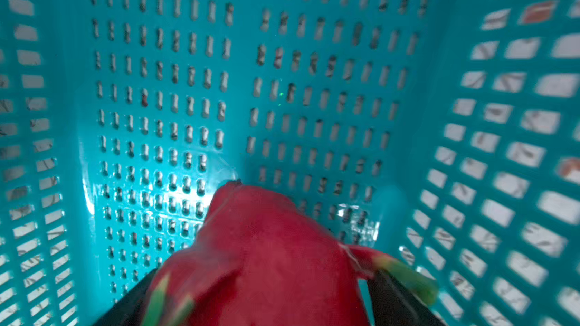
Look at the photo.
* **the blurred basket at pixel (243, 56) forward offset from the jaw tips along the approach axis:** 68 mm
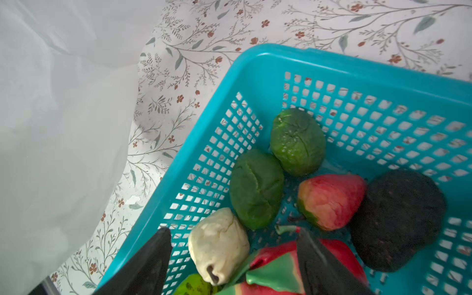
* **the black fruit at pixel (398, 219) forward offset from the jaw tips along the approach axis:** 32 mm
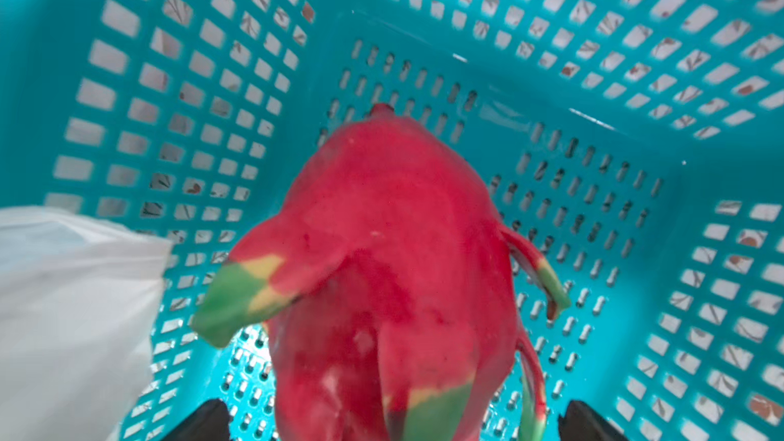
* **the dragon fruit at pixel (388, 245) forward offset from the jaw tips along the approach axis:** 11 mm
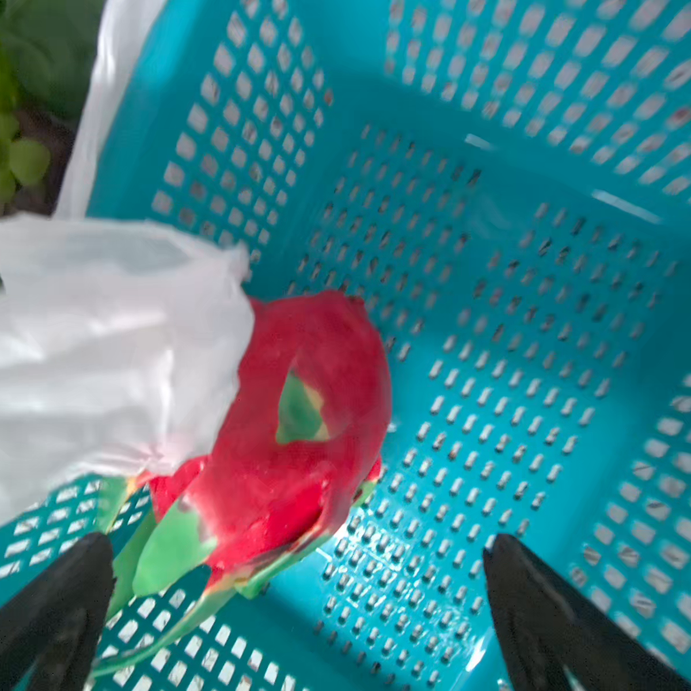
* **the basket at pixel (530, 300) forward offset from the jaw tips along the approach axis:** 120 mm
